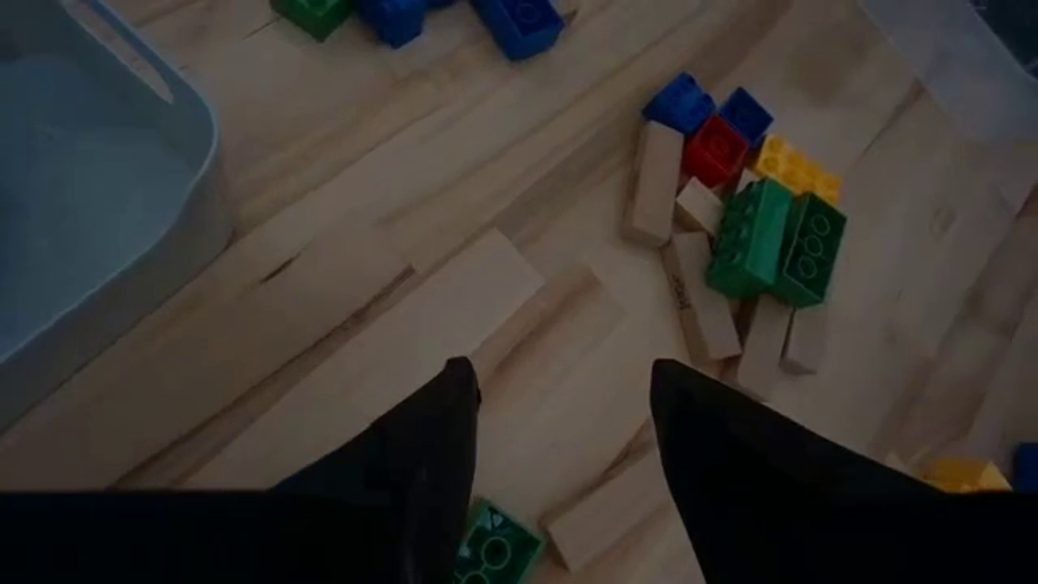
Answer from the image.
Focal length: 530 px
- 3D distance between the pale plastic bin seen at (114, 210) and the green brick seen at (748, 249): 30.6 centimetres
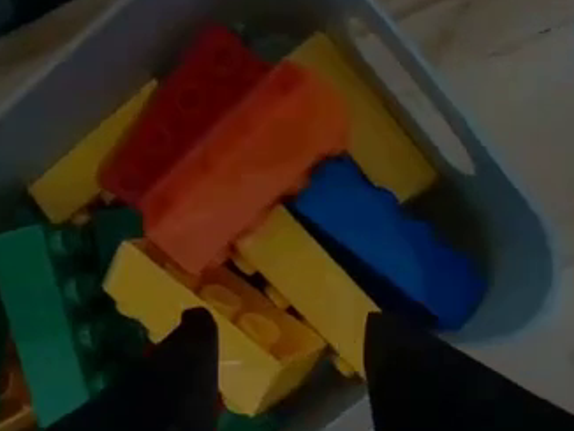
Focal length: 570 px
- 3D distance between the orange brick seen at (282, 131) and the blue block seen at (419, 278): 5.9 centimetres
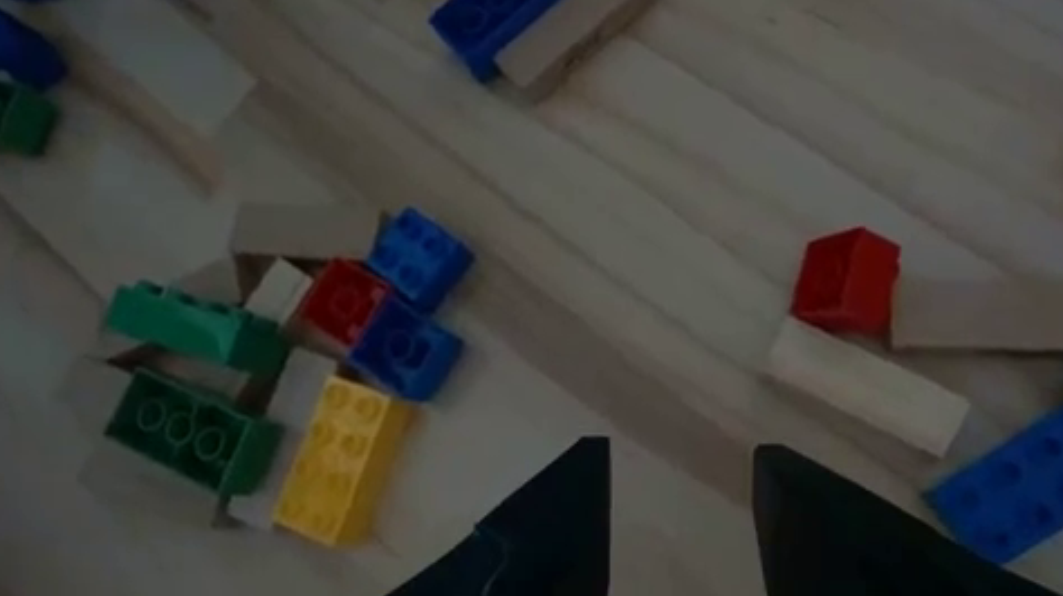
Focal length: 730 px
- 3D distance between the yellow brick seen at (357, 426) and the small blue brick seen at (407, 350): 3.7 centimetres
